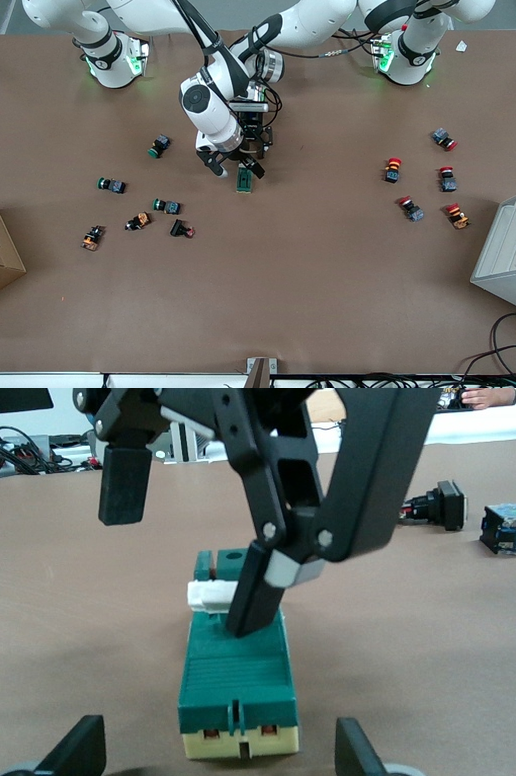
the white lever seen at 214,595 camera depth ... 16.4 cm
the surface at 509,686 depth ... 17.9 cm
closer: the surface at 185,551 or the surface at 240,605 ... The surface at 240,605
nearer to lens (the surface at 76,486 / the surface at 195,555) ... The surface at 195,555
camera range to the surface at 148,600 ... 26.6 cm
estimated depth of the surface at 127,606 ... 25.8 cm
spatial distance the surface at 240,605 to the white lever seen at 214,595 ... 1.7 cm
est. distance the surface at 195,555 to the surface at 509,686 ... 23.4 cm
